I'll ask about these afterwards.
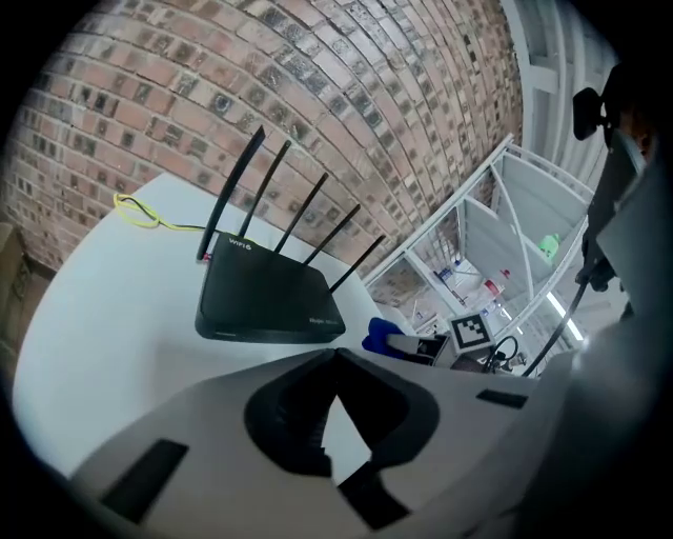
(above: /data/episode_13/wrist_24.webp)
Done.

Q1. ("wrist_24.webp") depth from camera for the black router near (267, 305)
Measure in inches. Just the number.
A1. 8

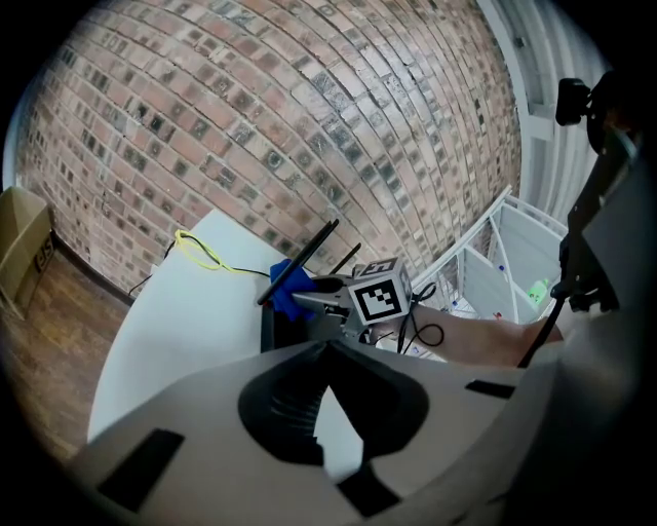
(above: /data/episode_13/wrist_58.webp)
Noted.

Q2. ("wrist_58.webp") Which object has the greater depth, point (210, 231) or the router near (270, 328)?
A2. point (210, 231)

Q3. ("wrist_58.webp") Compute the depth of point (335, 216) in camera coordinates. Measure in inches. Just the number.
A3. 20

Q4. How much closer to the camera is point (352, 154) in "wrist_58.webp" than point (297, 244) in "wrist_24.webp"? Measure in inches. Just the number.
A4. 5

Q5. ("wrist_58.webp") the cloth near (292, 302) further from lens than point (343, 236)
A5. No

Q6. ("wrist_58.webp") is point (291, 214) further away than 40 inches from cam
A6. No

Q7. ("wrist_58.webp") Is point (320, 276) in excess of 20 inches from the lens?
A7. No

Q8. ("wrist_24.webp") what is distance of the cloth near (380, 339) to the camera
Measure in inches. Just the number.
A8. 12

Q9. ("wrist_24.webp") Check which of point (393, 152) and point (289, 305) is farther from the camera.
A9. point (393, 152)

